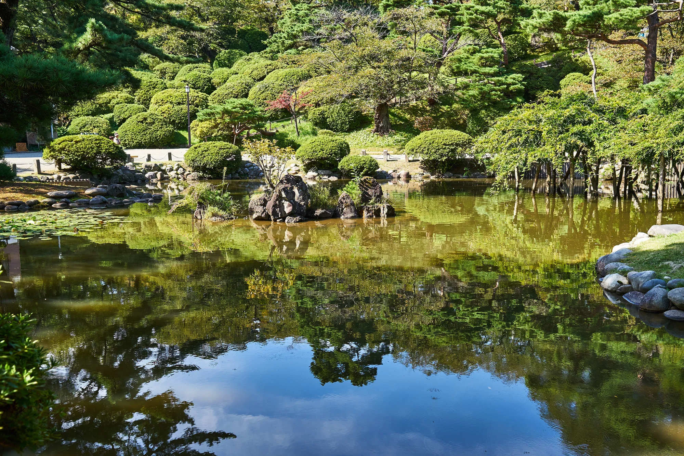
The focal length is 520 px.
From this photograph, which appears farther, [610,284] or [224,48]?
[224,48]

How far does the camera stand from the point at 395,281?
7.82 m

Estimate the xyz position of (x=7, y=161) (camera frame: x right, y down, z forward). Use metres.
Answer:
(-13.81, -2.72, 21.48)

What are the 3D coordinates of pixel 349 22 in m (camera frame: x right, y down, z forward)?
(0.51, -13.60, 34.47)

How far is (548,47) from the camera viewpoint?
114 feet

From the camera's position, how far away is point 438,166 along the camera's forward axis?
24.9m

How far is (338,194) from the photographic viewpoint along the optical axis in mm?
15688

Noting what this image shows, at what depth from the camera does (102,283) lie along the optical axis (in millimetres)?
7656

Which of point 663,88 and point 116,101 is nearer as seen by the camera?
point 663,88

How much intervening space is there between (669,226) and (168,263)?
876cm

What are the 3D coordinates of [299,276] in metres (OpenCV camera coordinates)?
(-0.66, 0.76, 8.16)

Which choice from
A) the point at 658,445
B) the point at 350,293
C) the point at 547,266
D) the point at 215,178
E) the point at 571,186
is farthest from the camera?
the point at 215,178

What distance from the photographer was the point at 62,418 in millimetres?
4094

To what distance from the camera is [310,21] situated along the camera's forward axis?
37.2 metres

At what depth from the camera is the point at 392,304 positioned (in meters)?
6.72

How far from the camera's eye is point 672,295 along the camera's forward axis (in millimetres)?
6371

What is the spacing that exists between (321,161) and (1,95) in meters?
15.4

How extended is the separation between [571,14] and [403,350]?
15.4 m

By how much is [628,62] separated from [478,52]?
7.68 meters

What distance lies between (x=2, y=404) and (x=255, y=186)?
19246 millimetres

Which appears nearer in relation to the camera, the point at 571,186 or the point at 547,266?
the point at 547,266

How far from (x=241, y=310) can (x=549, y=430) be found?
3889mm

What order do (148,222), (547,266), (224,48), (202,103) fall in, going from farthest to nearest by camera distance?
(224,48)
(202,103)
(148,222)
(547,266)
